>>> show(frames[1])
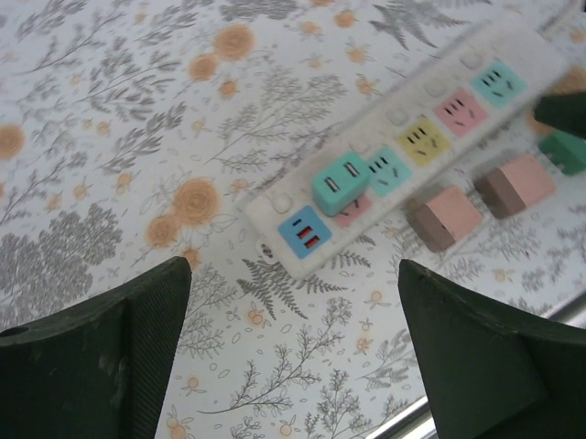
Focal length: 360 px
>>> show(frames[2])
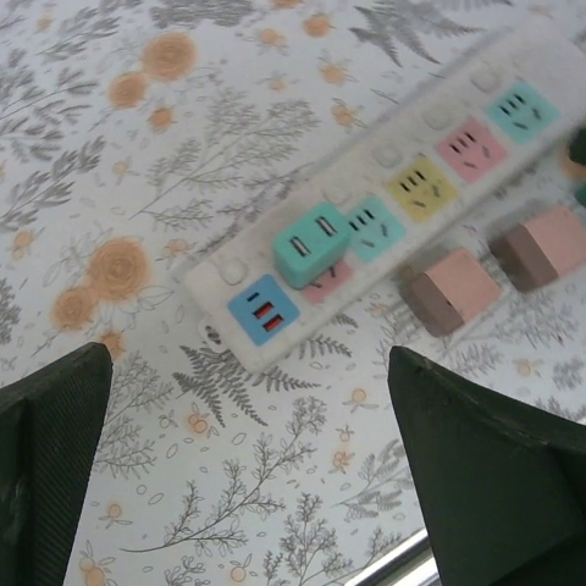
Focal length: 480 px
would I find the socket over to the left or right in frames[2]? right
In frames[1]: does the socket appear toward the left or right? right
